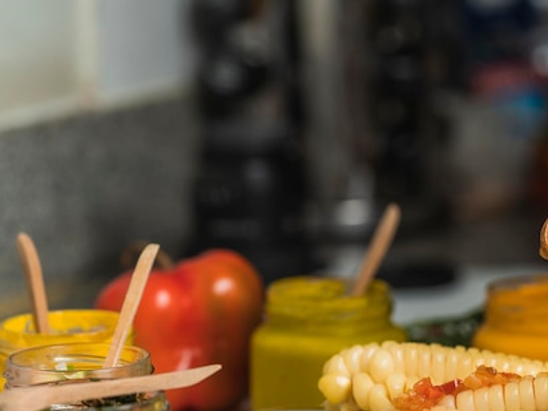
- Would the tomato near x=197, y=323 go between two walls 5.5 cm apart? (yes/no)
- No
- From where this photo was taken, how far away is the glass jar with yellow sauce near x=311, y=335? Measure in cm. Tell me briefly.
- Somewhere near 97.8 cm.
- How long do you think the glass jar with yellow sauce near x=311, y=335 is? Measure in cm. Tell me briefly.
- Best guess, 8.6 cm.
- Find the distance between the wooden stick in jar near x=131, y=302 and the camera. Measure in cm. Tell me briefly.
- About 80.1 cm from the camera.
